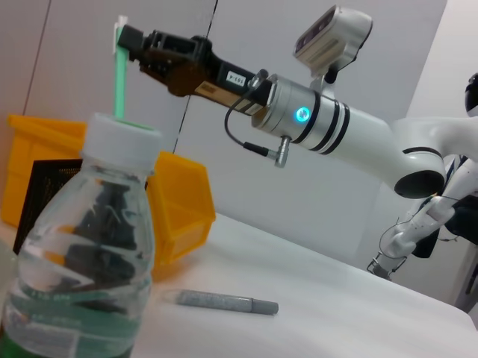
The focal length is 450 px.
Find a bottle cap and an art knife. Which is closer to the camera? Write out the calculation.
Bottle cap: pixel (119, 138), depth: about 18.4 cm
Art knife: pixel (220, 301), depth: about 46.9 cm
Compare the depths: 18.4 < 46.9
Answer: bottle cap
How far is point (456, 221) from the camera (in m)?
1.90
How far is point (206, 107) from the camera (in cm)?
90.9
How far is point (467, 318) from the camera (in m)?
0.71
